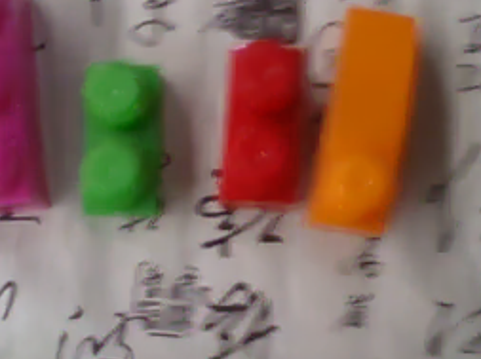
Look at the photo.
**Question:** Find the true width of the green block at (124, 84). Answer in millimetres. A rough figure will do. Write numbers in words.
**Answer:** Thirty-two millimetres.

**Question:** How long is the green block at (124, 84) in reality in millimetres? A rough figure will do. Write numbers in words.
**Answer:** Sixty millimetres.

**Question:** Depth to the orange brick, please. Answer in millimetres. A rough figure will do. Write numbers in words.
**Answer:** Three hundred twenty-two millimetres.

**Question:** For a two-finger grasp, how wide is the orange brick in millimetres? A rough figure will do. Write numbers in words.
**Answer:** Thirty-four millimetres.

**Question:** From the camera, how far is the green block at (124, 84) in millimetres? A rough figure will do. Write numbers in words.
**Answer:** Three hundred thirty-six millimetres.

